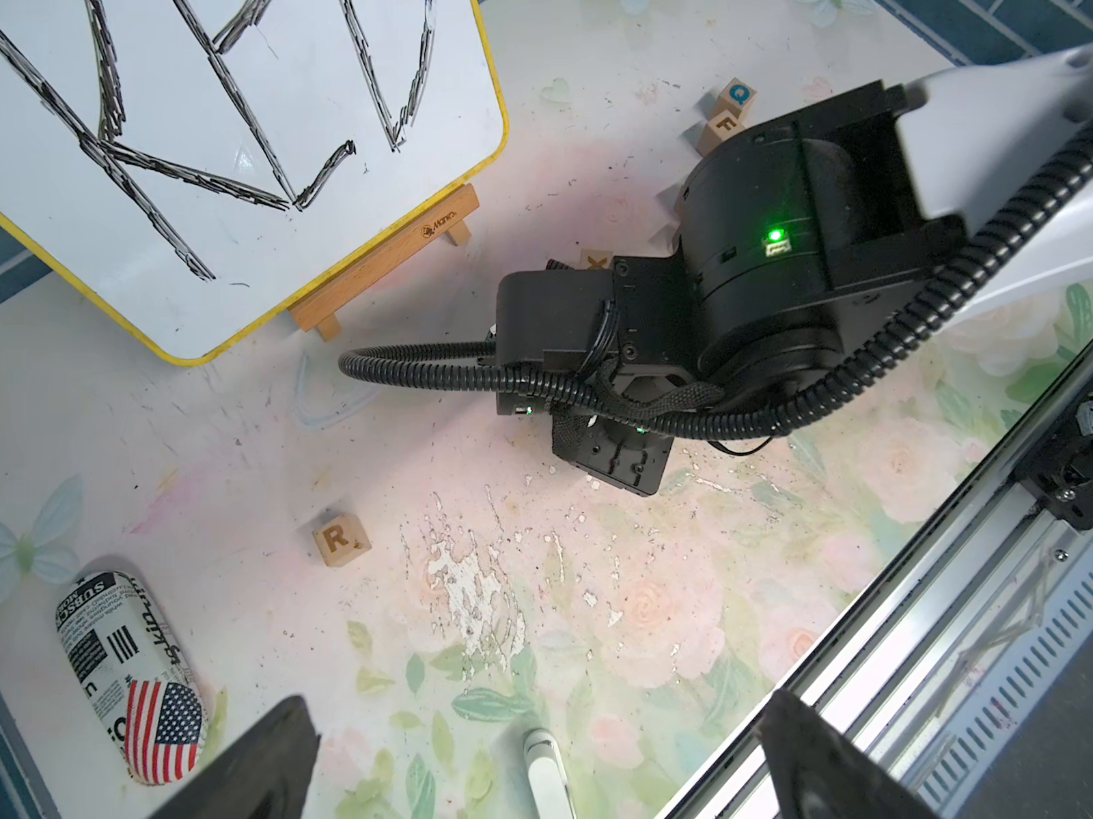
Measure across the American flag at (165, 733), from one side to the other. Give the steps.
Actual size ≈ 5.2 cm
Edge pixels: (127, 730), (201, 736)
Size in the image = √((201 - 127)² + (736 - 730)²) = 74 px
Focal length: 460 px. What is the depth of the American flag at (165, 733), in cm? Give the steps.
Distance = focal length × actual size / size in the image = 460 × 5.2 / 74 = 32.3 cm
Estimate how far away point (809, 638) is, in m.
0.382
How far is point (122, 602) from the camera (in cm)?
35.3
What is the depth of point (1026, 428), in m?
0.428
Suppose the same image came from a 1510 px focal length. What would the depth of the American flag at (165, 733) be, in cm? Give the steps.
Distance = focal length × actual size / size in the image = 1510 × 5.2 / 74 = 106.1 cm
